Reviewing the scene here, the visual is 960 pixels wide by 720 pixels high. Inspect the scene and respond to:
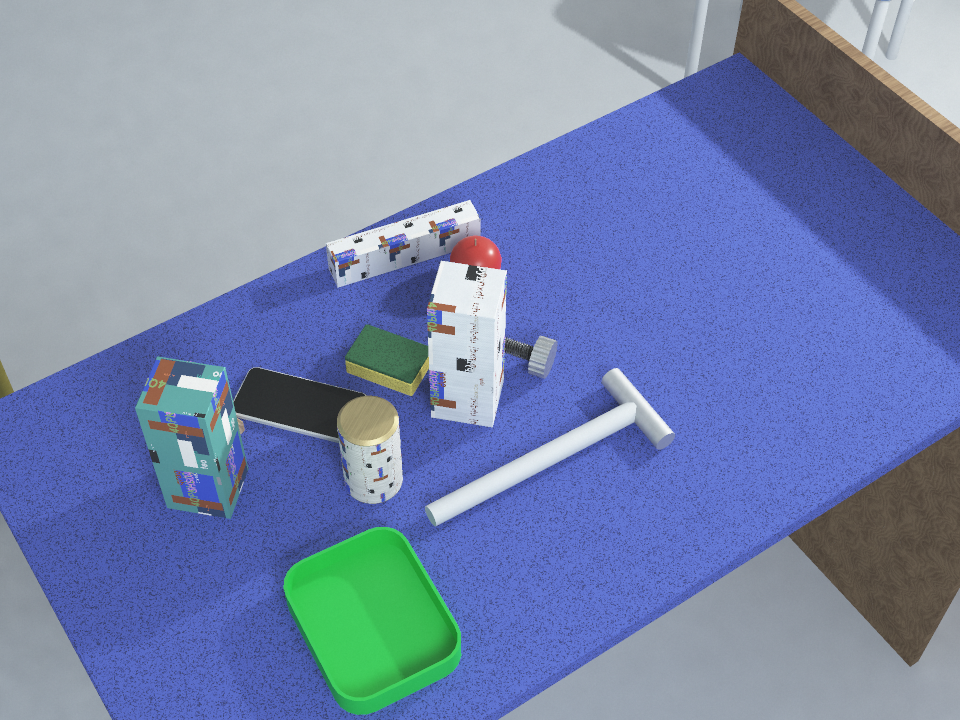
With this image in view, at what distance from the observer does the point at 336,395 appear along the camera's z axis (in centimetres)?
164.7

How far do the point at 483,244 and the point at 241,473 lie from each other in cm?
41.6

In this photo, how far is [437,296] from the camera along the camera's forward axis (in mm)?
1491

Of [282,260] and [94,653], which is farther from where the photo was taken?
[282,260]

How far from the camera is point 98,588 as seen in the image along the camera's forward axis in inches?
58.95

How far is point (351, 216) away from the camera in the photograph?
3.068 m

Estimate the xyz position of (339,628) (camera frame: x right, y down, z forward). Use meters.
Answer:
(-0.147, 0.282, 1.466)

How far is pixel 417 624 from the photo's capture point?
146.9 centimetres

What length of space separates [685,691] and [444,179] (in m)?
1.305

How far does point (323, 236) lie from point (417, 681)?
174.7 centimetres

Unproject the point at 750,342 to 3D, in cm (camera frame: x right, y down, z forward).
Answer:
(33.1, -2.1, 171.0)

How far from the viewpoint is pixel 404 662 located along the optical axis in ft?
4.732

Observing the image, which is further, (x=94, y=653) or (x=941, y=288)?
(x=941, y=288)

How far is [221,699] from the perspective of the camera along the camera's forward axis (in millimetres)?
1420

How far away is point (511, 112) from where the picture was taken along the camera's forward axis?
3.278 metres

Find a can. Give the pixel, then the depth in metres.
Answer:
(370, 449), 1.476 metres

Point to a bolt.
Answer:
(534, 354)

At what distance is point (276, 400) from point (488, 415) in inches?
9.90
